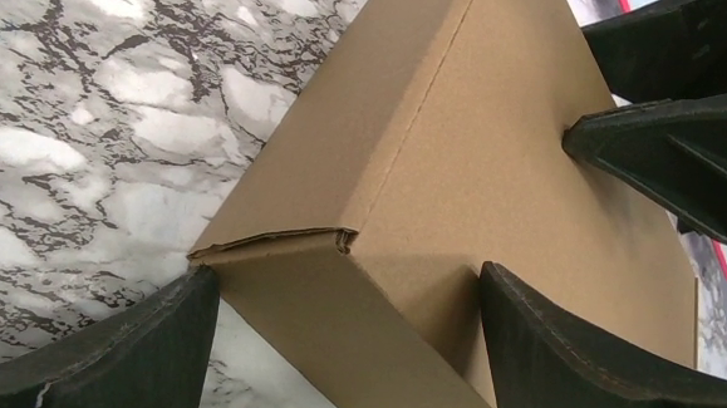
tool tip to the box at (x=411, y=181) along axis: 0.8 cm.
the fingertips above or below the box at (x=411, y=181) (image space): Below.
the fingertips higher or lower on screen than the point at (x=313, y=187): Lower.
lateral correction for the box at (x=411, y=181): Right.
